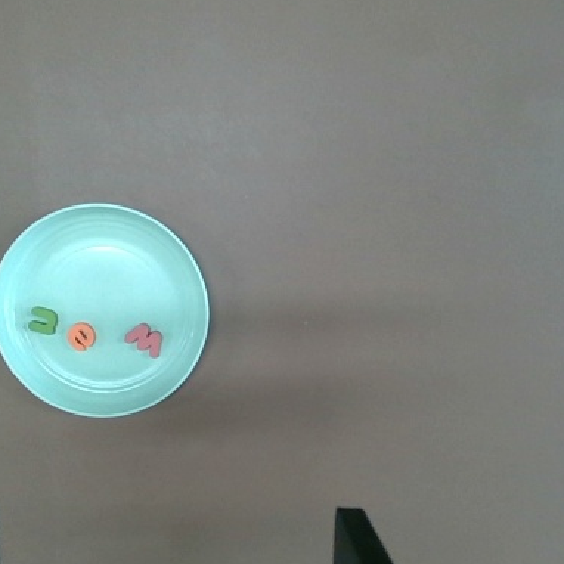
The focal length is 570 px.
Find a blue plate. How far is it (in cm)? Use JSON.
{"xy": [98, 293], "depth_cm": 53.9}
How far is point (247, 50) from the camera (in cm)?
50.8
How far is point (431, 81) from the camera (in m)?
0.513
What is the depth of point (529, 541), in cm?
58.0
